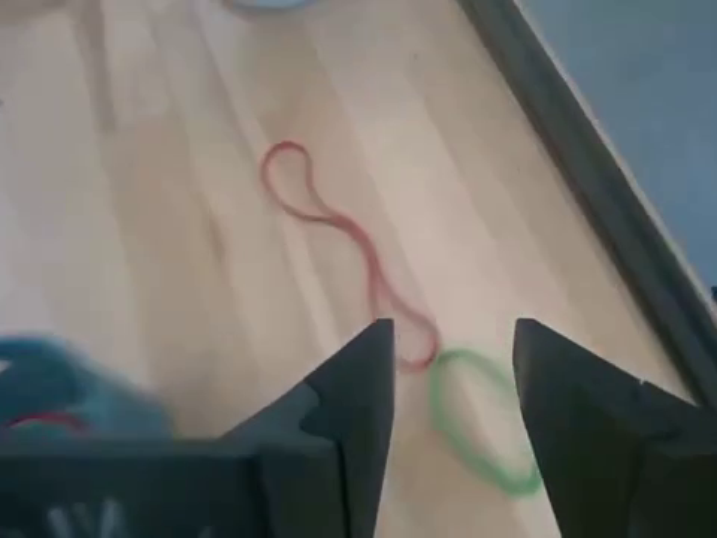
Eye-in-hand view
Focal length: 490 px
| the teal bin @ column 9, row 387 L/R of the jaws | left |
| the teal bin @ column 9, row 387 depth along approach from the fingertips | 0.08 metres |
